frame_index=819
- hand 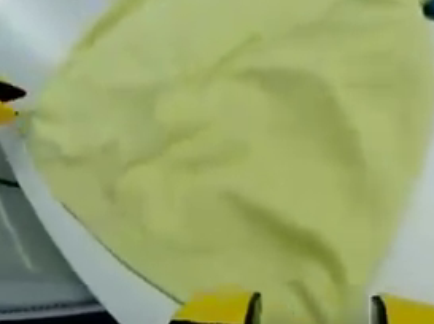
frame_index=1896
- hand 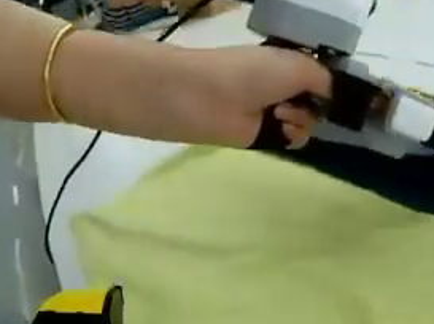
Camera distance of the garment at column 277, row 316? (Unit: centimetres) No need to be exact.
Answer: About 21 cm.
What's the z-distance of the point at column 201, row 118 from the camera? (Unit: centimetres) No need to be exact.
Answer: About 18 cm.
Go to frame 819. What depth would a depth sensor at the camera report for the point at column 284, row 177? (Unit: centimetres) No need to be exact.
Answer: About 16 cm.
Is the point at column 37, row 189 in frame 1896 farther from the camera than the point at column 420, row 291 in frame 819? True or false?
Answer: True.
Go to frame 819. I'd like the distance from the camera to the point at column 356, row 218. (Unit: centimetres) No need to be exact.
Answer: About 13 cm.
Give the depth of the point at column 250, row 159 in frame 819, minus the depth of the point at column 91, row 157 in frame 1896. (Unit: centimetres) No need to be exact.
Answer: -34 cm.
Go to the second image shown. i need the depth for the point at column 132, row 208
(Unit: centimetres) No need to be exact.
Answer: About 36 cm.
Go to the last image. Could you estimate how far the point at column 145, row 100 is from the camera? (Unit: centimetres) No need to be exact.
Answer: About 18 cm.
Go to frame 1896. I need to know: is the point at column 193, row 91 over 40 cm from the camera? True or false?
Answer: False.
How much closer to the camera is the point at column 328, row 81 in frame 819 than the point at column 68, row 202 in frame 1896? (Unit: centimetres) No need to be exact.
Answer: 25 cm.
